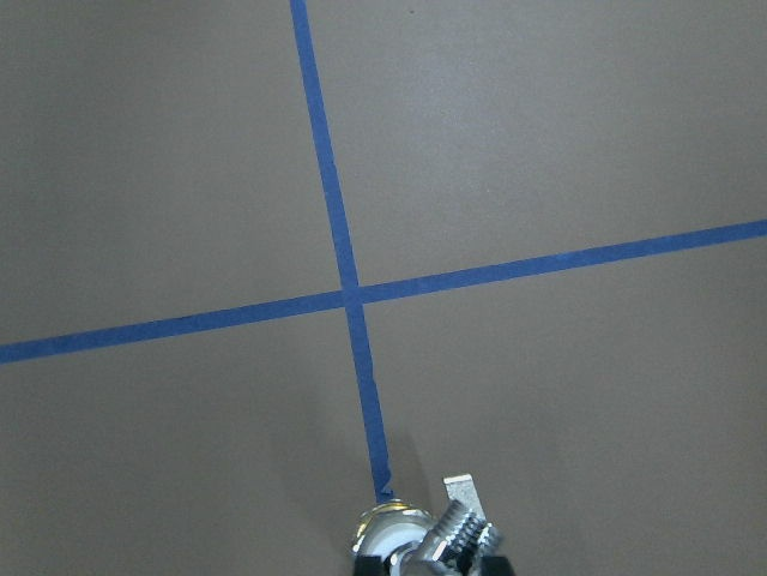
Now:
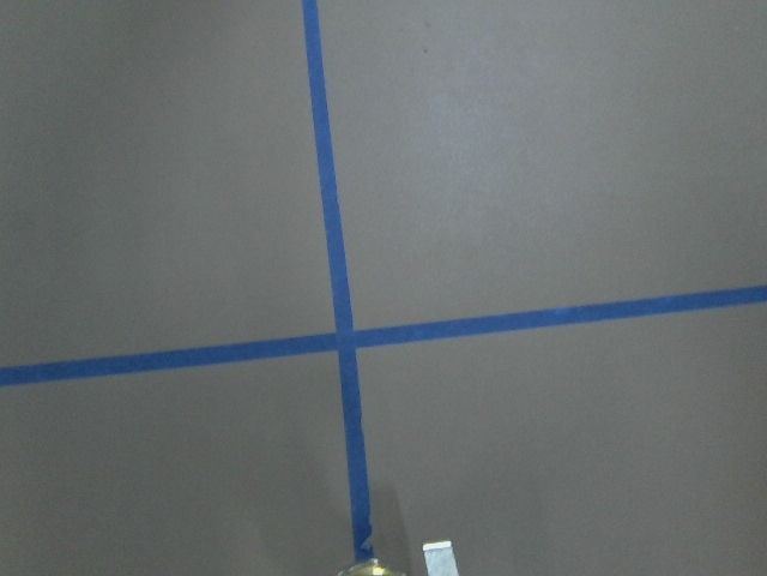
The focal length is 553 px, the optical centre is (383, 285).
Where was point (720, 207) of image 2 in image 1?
[714, 146]
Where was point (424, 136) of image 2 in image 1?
[417, 94]
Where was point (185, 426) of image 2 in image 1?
[198, 390]
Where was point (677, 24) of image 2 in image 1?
out of view
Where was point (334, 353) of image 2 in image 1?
[342, 309]
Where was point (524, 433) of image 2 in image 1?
[534, 377]
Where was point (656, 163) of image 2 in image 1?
[647, 108]
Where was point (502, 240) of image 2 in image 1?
[501, 191]
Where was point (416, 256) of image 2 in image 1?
[416, 211]
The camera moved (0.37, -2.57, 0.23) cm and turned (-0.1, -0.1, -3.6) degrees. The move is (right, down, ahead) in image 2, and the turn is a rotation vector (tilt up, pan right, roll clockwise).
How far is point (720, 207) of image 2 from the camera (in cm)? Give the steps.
Match in image 1: (714, 146)
Lens distortion: small
Without the rotation = (714, 146) rotated by (0.1, 0.1, 3.6) degrees = (724, 166)
Disparity in y = 166 - 207 = -41 px
Pixels from centre = 166 - 285 = -119 px
Depth = (focal length × move down - pixels from centre × move ahead) / disparity = (553 × (-2.57) - (-119) × 0.23) / (-41) = (-1421.21 - (-27.37)) / (-41) = -1393.84 / (-41) = 34.0 cm
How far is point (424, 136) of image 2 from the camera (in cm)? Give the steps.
Match in image 1: (417, 94)
Lens distortion: small
Without the rotation = (417, 94) rotated by (0.1, 0.1, 3.6) degrees = (430, 95)
Disparity in y = 95 - 136 = -41 px
Pixels from centre = 95 - 285 = -190 px
Depth = (focal length × move down - pixels from centre × move ahead) / disparity = (553 × (-2.57) - (-190) × 0.23) / (-41) = (-1421.21 - (-43.7)) / (-41) = -1377.51 / (-41) = 33.6 cm
